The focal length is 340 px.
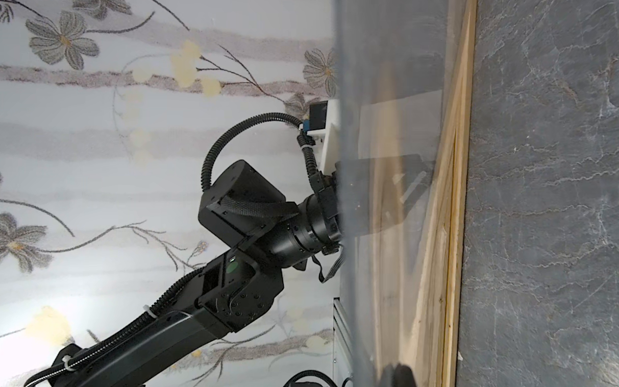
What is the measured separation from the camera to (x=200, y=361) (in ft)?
2.852

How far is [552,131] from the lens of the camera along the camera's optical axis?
0.207 metres

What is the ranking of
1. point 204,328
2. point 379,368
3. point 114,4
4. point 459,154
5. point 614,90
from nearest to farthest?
1. point 379,368
2. point 614,90
3. point 459,154
4. point 204,328
5. point 114,4

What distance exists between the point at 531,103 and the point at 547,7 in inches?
2.42

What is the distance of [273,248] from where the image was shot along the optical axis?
1.333ft

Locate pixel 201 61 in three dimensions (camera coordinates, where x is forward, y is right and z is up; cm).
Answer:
(78.2, -20.9, 25.5)

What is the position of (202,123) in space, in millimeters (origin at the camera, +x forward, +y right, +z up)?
(800, -211, 138)

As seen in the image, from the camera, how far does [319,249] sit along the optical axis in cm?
39.0

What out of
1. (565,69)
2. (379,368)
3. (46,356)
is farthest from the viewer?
(46,356)

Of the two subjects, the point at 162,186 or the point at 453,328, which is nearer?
the point at 453,328

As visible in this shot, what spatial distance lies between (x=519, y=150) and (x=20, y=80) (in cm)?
84.7

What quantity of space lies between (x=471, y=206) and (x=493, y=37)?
141 millimetres

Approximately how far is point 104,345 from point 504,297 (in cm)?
44.0

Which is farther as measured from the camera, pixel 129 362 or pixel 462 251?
pixel 129 362

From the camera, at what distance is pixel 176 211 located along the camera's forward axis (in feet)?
2.688

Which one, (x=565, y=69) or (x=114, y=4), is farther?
(x=114, y=4)

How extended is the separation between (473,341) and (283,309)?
62.8 centimetres

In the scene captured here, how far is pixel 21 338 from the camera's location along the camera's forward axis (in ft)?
2.675

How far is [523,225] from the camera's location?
23.5 centimetres

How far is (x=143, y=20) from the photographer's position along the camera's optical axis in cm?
75.9

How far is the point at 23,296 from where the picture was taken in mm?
805

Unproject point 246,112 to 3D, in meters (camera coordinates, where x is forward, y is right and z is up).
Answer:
(0.808, -0.125, 0.167)

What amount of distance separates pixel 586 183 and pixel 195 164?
74.5 cm
